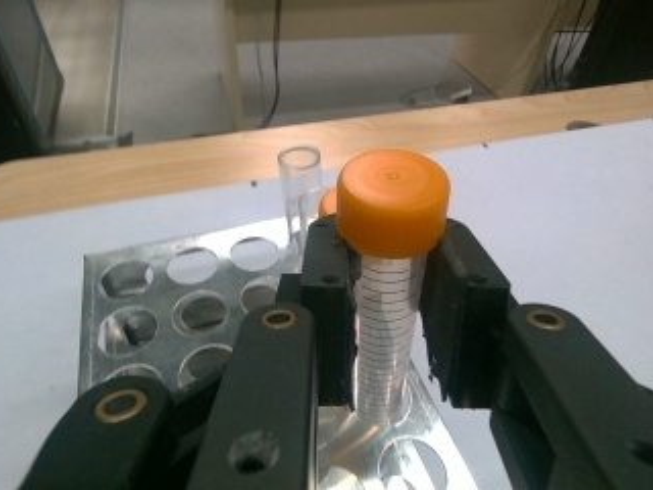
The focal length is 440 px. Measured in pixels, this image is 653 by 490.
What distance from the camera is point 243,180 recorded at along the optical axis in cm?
36.0

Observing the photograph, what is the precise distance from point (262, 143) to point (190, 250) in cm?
24.5

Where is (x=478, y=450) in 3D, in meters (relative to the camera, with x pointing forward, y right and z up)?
(0.196, 0.068, -0.092)

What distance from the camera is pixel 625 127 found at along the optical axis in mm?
412

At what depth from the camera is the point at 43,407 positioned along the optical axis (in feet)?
0.677

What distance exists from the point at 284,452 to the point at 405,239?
0.046 metres

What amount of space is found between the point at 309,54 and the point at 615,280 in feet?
6.936

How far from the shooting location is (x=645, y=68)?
1.213 meters

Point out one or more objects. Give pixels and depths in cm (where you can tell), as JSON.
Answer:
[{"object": "orange cap", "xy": [392, 211], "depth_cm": 8.0}, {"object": "uncapped clear tube", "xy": [298, 188]}, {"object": "metal rack", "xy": [160, 307], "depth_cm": 15.4}]

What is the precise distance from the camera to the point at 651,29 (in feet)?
3.803

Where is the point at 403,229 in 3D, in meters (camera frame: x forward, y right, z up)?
(0.082, 0.014, 0.003)

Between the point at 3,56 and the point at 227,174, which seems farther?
the point at 3,56

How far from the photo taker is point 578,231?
0.305m

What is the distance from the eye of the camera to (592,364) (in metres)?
0.060

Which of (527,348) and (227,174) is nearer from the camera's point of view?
(527,348)

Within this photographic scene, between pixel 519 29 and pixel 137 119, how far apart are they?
58.23 inches

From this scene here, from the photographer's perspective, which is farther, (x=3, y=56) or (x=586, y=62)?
(x=586, y=62)

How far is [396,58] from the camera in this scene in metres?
2.152
